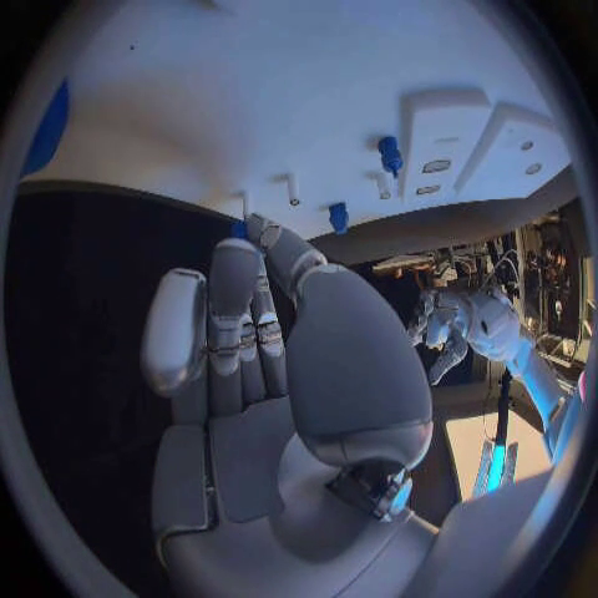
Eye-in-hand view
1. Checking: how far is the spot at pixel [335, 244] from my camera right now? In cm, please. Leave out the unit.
32.7
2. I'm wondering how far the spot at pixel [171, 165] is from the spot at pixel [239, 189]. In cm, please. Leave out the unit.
5.7
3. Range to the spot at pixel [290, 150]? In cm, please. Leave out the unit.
9.1
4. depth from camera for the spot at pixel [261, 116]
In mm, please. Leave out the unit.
64
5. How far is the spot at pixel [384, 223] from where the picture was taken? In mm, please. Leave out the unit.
228
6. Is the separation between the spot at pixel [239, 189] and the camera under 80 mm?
no
